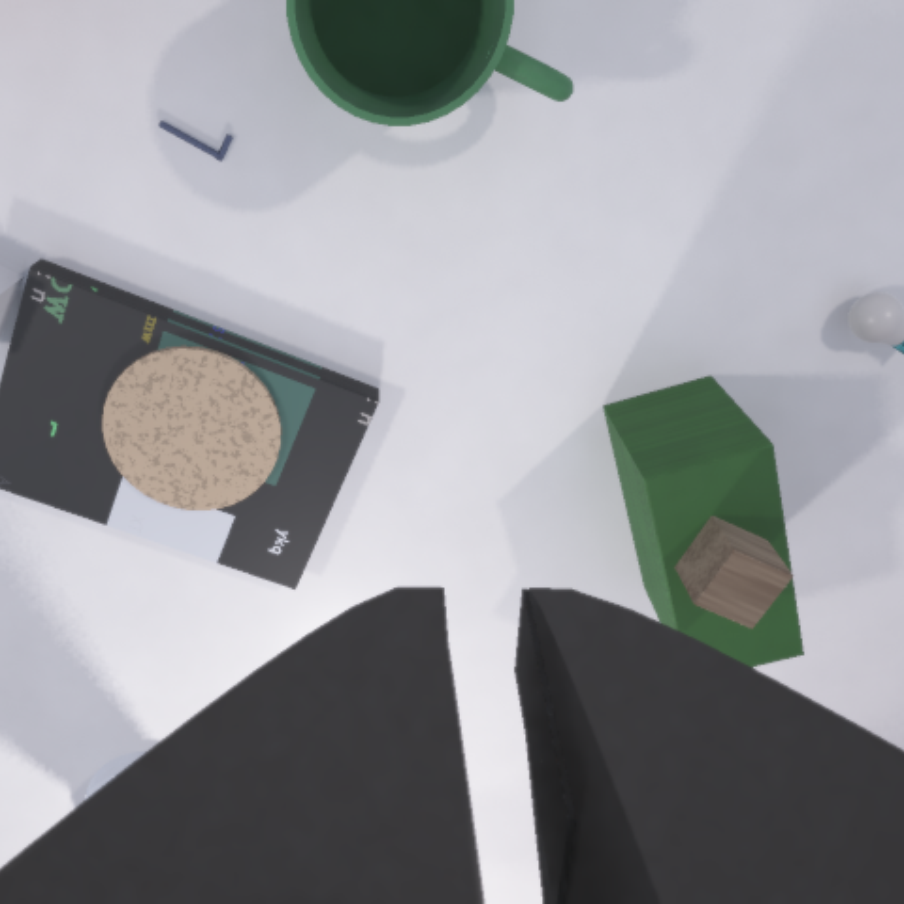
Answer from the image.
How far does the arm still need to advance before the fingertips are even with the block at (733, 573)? The block at (733, 573) is 9.8 in ahead.
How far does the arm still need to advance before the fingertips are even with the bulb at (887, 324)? The bulb at (887, 324) is 13.6 in ahead.
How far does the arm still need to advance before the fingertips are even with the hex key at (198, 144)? The hex key at (198, 144) is 14.5 in ahead.
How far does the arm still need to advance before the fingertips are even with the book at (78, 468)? The book at (78, 468) is 13.6 in ahead.
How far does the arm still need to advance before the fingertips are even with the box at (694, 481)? The box at (694, 481) is 11.0 in ahead.
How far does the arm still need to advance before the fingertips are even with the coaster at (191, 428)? The coaster at (191, 428) is 13.5 in ahead.
